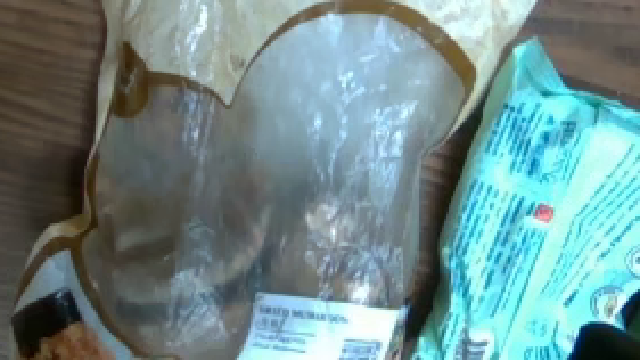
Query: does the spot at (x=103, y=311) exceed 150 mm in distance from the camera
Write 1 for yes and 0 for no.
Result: 1
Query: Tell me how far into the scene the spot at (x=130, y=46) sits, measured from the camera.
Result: approximately 20.9 cm
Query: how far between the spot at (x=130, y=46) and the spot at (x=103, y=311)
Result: approximately 8.2 cm
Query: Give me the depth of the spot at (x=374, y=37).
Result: approximately 23.3 cm
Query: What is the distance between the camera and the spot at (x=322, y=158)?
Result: approximately 23.4 cm
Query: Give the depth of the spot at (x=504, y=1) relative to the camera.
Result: approximately 24.4 cm
